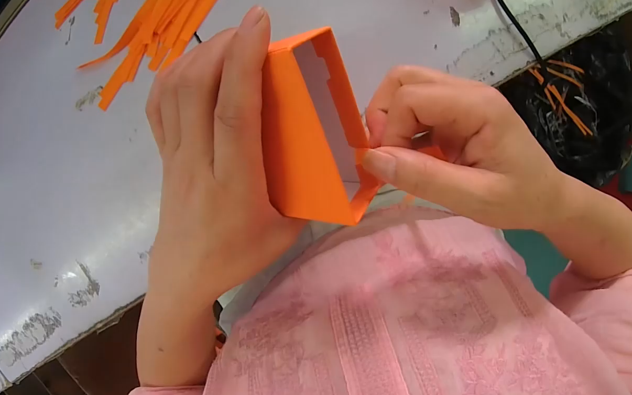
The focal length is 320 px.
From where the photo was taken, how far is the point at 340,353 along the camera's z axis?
0.197m

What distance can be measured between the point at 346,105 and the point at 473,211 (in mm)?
80

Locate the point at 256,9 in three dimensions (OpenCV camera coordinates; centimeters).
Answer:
(-2.3, -7.5, 11.2)

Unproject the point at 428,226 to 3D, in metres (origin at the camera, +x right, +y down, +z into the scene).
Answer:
(0.103, 0.026, 0.284)

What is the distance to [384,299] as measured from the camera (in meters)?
0.229

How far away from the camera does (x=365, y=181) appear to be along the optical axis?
0.184 metres

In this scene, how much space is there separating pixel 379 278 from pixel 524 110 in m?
0.517

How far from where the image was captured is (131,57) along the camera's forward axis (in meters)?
0.240

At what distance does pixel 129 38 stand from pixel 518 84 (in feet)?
2.111

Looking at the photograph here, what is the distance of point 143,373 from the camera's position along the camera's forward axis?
0.798ft

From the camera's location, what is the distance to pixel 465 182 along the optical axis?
0.139 metres

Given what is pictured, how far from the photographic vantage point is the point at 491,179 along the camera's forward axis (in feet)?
0.446

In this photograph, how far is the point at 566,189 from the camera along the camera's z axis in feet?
0.476

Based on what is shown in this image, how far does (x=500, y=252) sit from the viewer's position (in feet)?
0.794

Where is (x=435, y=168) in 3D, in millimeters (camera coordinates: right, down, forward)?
(56, -14, 145)
